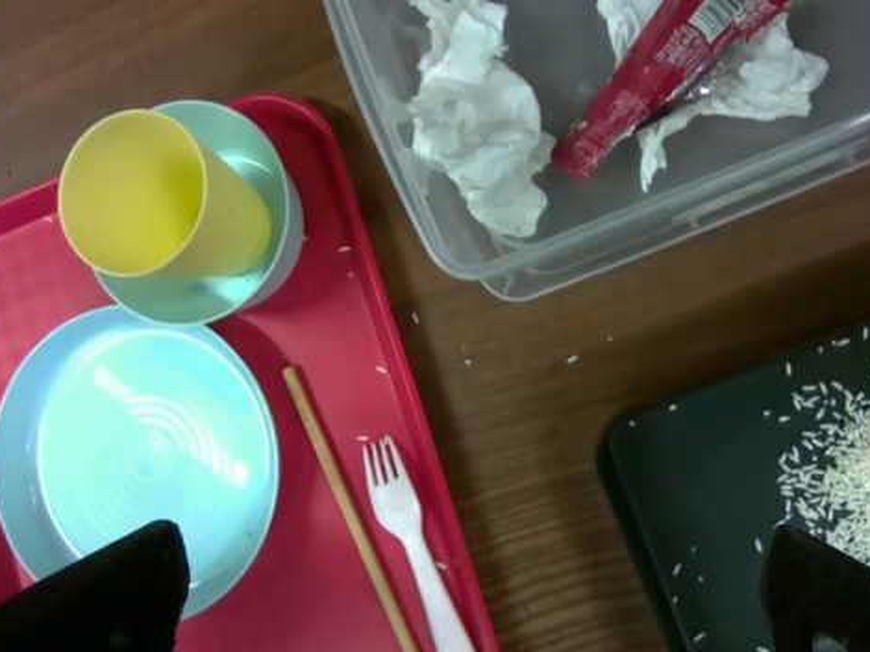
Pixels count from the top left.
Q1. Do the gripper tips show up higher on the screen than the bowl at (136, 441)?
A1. no

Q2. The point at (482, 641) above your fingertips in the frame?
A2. no

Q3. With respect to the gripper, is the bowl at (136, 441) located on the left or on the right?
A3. left

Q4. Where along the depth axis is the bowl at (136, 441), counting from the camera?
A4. 14.1 inches

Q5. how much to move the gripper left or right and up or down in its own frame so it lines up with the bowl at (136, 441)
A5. left 8.0 inches; down 5.4 inches

